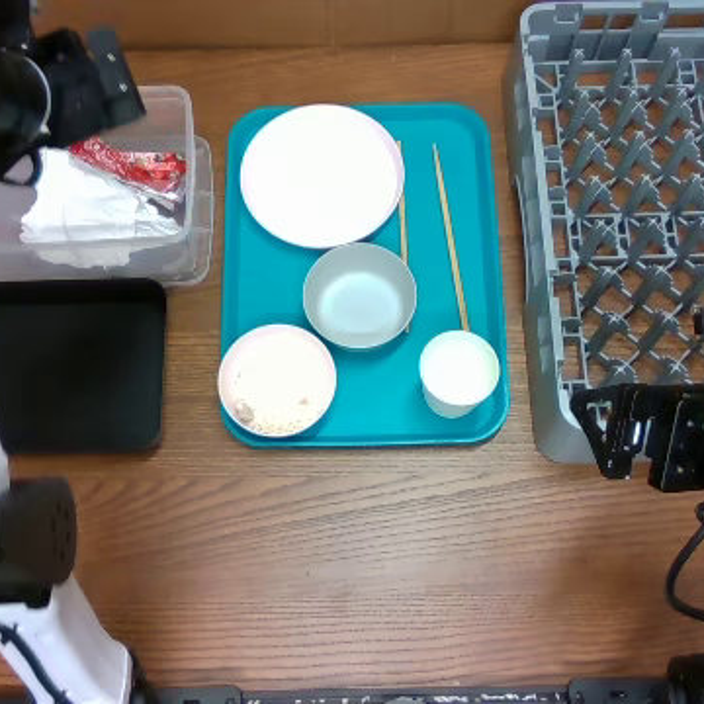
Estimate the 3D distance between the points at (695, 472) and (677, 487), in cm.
1.7
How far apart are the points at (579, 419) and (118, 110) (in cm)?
39.2
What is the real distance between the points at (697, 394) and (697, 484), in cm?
6.1
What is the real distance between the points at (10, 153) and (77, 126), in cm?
5.1
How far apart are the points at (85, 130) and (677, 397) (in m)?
0.43
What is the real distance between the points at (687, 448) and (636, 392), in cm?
5.1
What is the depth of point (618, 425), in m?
0.58
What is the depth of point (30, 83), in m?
0.55
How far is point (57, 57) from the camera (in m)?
0.59
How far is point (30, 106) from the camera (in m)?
0.55
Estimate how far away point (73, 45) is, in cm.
59.1
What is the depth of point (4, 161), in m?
0.61
